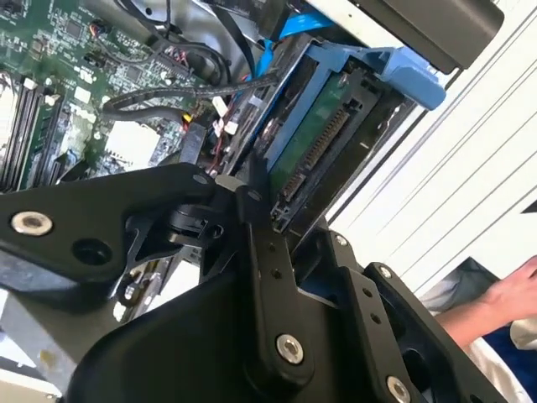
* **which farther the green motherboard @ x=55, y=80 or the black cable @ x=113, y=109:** the green motherboard
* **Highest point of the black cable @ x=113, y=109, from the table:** 19.3 cm
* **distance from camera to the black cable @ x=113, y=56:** 30.1 cm
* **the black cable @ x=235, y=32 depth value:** 21.4 cm
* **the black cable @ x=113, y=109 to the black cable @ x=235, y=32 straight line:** 9.6 cm
